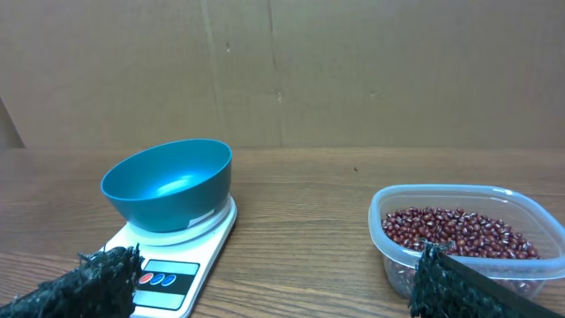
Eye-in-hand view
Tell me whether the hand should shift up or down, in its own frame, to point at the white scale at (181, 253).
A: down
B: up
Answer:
A
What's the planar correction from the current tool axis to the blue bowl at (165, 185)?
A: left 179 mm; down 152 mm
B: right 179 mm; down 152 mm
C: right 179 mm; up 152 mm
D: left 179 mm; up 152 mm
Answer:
A
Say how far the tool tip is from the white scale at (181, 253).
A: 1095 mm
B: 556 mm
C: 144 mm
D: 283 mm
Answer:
D
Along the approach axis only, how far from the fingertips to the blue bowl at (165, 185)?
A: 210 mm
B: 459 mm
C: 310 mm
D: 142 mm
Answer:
C
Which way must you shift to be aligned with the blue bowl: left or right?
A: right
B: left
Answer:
B
